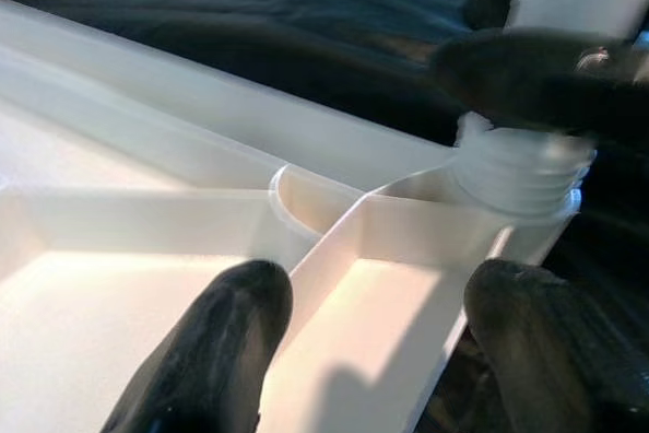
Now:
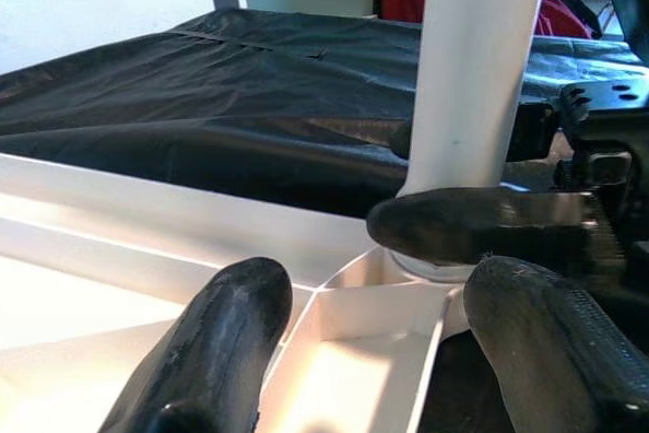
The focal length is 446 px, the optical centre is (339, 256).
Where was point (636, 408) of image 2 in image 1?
on the gripper
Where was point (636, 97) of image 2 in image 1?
out of view
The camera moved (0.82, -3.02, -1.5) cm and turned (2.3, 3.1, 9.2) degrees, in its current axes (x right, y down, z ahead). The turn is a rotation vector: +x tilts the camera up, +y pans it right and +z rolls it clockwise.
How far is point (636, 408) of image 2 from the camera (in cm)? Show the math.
Same point in image 1: it moves with the camera, so can't triangulate
Estimated depth ~ 5.5 cm
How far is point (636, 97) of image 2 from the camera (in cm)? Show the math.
Same point in image 1: out of view, so can't triangulate
Estimated depth ~ 14.5 cm
